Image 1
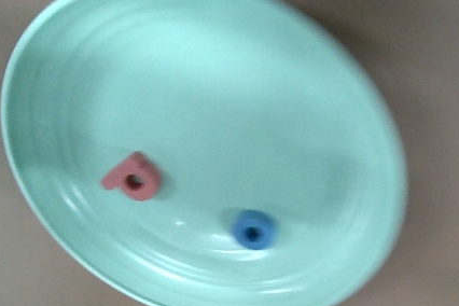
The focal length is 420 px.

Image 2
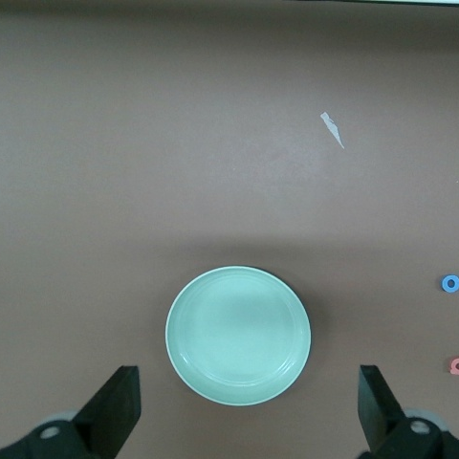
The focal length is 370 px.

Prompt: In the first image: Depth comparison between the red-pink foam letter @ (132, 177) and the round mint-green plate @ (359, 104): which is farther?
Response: the red-pink foam letter

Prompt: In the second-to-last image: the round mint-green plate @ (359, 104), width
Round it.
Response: 19 cm

